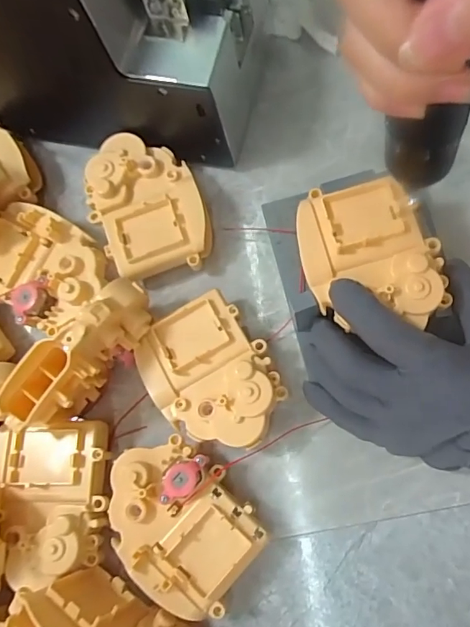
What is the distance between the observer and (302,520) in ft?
0.918

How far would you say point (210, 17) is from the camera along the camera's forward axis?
303 millimetres

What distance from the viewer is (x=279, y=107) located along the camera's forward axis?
371 mm

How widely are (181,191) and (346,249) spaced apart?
0.126 m

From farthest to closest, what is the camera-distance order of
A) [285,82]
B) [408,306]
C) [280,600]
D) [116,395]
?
[285,82]
[116,395]
[280,600]
[408,306]

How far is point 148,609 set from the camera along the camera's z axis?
0.877 feet

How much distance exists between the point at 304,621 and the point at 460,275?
0.727ft

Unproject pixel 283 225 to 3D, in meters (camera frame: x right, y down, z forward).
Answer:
(0.034, -0.060, 0.330)

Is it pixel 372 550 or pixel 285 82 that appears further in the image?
pixel 285 82

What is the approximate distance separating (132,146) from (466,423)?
0.909 feet

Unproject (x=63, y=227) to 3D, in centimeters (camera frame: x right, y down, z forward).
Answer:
(-11.4, -5.6, 33.6)

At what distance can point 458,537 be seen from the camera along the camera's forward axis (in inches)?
10.15

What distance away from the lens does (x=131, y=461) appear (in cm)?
28.0

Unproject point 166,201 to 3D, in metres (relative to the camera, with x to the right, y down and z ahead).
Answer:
(-0.045, -0.073, 0.328)

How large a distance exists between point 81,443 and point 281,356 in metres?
0.137

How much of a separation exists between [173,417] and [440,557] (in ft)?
0.592

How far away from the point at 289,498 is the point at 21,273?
0.757 ft

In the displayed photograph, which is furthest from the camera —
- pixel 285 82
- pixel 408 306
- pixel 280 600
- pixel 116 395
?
pixel 285 82

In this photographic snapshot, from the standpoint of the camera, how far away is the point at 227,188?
358mm

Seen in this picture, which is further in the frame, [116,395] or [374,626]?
[116,395]

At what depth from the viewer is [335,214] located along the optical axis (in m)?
0.272

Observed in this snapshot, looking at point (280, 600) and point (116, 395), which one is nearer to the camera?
point (280, 600)

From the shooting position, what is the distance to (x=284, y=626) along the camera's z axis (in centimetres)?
26.3
